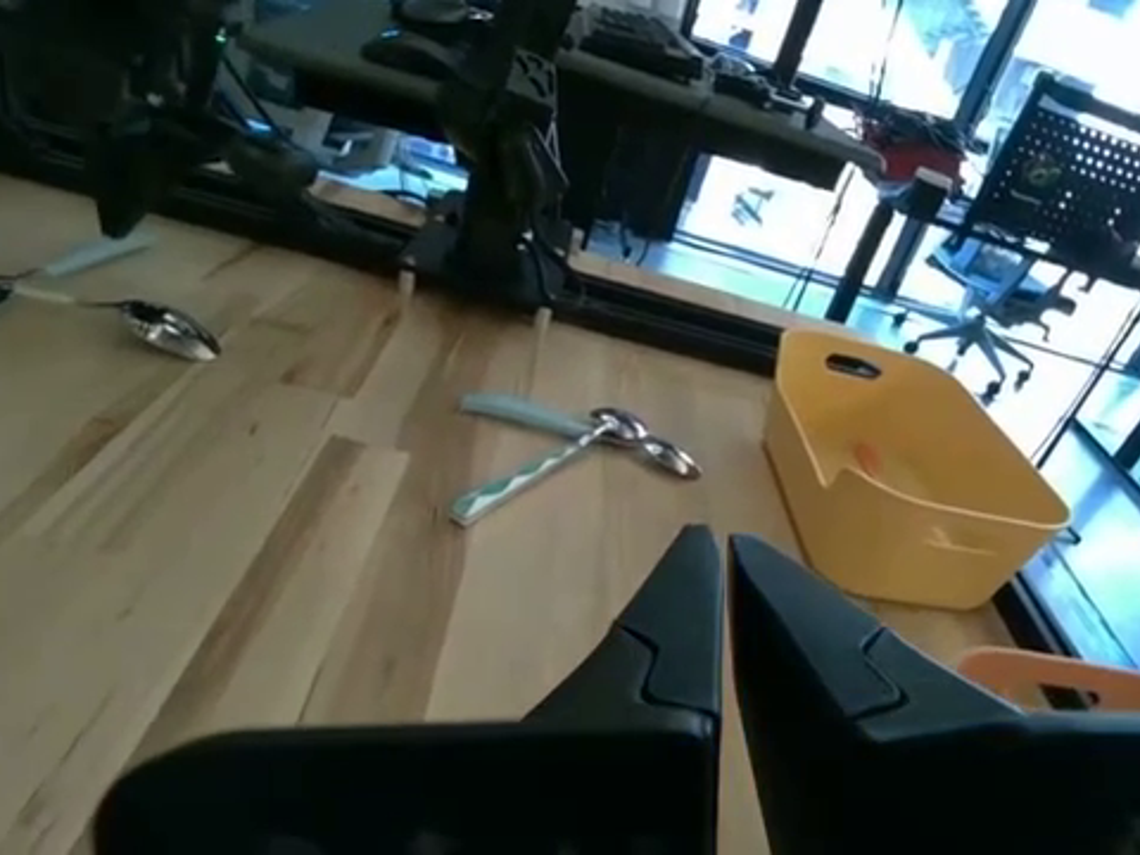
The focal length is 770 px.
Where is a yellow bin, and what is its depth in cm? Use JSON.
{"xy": [925, 507], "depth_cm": 39.6}
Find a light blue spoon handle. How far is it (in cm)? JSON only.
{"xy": [507, 407], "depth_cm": 48.9}
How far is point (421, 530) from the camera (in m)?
0.380
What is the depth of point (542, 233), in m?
0.630
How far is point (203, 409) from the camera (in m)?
0.405
